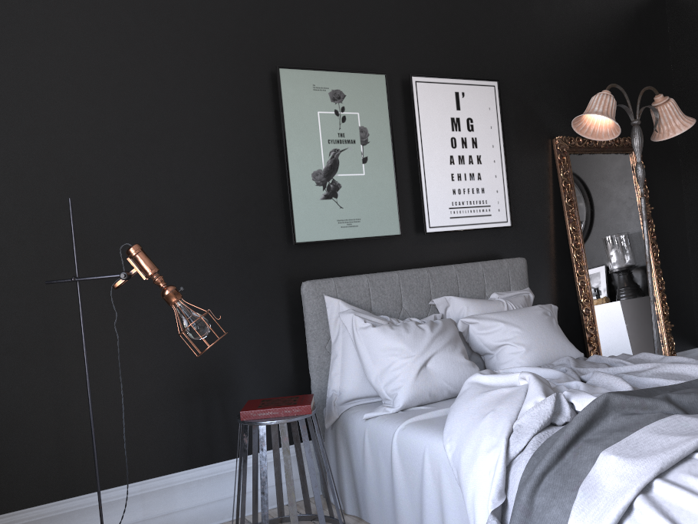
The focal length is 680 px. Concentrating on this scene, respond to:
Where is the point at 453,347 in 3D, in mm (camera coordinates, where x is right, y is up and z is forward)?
(585, -480, 3798)

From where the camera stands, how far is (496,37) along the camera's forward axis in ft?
16.5

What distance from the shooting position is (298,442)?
363 cm

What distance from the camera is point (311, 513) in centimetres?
370

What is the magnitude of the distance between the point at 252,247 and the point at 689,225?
13.5ft

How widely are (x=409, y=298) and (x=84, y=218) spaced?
1.99 m

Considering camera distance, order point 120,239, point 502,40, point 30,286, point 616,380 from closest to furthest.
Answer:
1. point 616,380
2. point 30,286
3. point 120,239
4. point 502,40

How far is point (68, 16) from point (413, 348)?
2525 mm

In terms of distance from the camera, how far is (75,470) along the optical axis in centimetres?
347

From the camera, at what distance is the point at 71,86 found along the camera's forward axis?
355cm

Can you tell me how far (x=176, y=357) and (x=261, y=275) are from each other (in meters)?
0.68

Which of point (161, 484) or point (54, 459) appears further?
point (161, 484)

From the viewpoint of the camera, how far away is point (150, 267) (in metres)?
2.98

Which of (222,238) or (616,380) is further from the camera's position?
(222,238)

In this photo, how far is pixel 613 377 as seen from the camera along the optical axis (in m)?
3.11

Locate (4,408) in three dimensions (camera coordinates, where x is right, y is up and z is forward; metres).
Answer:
(-1.69, -0.72, 3.32)

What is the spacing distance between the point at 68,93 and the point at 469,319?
2.57m

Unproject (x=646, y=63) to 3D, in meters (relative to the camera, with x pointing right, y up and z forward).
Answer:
(2.55, 1.71, 5.86)

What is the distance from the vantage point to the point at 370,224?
4354 mm

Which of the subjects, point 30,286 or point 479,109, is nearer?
point 30,286

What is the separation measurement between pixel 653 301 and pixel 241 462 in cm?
304

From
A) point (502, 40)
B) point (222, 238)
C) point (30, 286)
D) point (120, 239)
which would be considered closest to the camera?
point (30, 286)

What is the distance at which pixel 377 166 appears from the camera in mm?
4398
